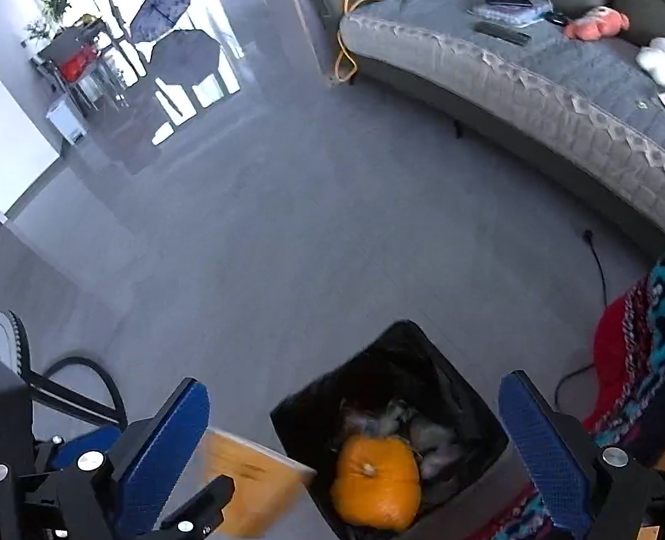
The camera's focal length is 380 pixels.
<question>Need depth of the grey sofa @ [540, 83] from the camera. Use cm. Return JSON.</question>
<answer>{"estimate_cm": 71.5}</answer>
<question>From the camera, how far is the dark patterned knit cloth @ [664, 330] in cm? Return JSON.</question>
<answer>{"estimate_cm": 41.7}</answer>
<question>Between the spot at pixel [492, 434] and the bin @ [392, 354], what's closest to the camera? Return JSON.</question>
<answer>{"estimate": "spot at pixel [492, 434]"}</answer>
